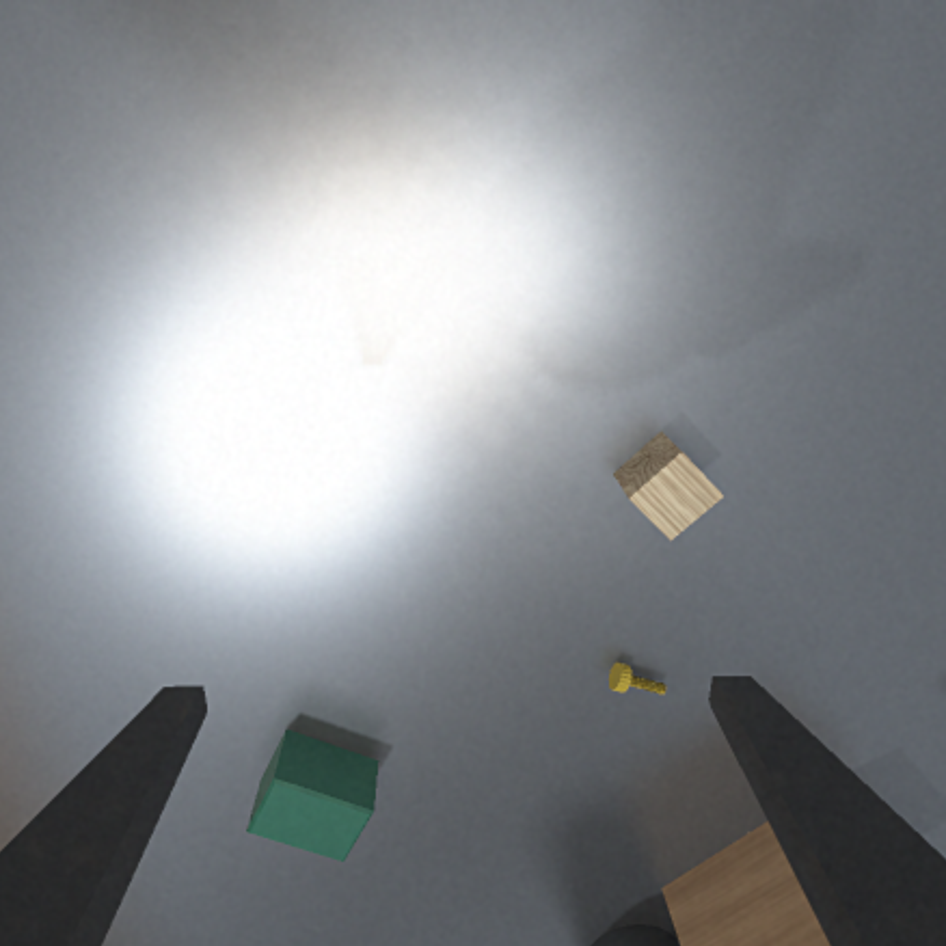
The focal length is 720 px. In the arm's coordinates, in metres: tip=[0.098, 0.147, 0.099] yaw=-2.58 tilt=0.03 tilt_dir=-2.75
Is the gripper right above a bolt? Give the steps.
Bolt: pixel (625, 679)
Going straight down, the gripper lands at: (444, 466)
Gap right in the picture ≈ 0.073 m
Gap up in the picture ≈ -0.094 m
Picture right, in the arm's axes = (cos(yaw), sin(yaw)) = (cos(-2.58), sin(-2.58)) = (-0.846, -0.533)
Picture up, in the arm's axes = (-sin(yaw), cos(yaw)) = (0.533, -0.846)
Move = gap right × picture right + gap up × picture up = 0.073 × (-0.846, -0.533) + (-0.094) × (0.533, -0.846) = (-0.112, 0.041) m
Target = tip + move = (0.098, 0.147) + (-0.112, 0.041) = (-0.014, 0.188) m
Length of the move = √((-0.112)² + 0.041²) = 0.119 m
Lined up (within 0.02 m)? 0.119 ≥ 0.02, so no
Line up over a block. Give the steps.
Block: pixel (666, 487)
Going straight down, the gripper lands at: (444, 466)
Gap right in the picture ≈ 0.077 m
Gap up in the picture ≈ -0.001 m
Picture right, in the arm's axes = (cos(yaw), sin(yaw)) = (cos(-2.58), sin(-2.58)) = (-0.846, -0.533)
Picture up, in the arm's axes = (-sin(yaw), cos(yaw)) = (0.533, -0.846)
Move = gap right × picture right + gap up × picture up = 0.077 × (-0.846, -0.533) + (-0.001) × (0.533, -0.846) = (-0.066, -0.040) m
Target = tip + move = (0.098, 0.147) + (-0.066, -0.040) = (0.032, 0.107) m
Length of the move = √((-0.066)² + (-0.040)²) = 0.077 m
Lined up before the move (within 0.02 m)? 0.077 ≥ 0.02, so no
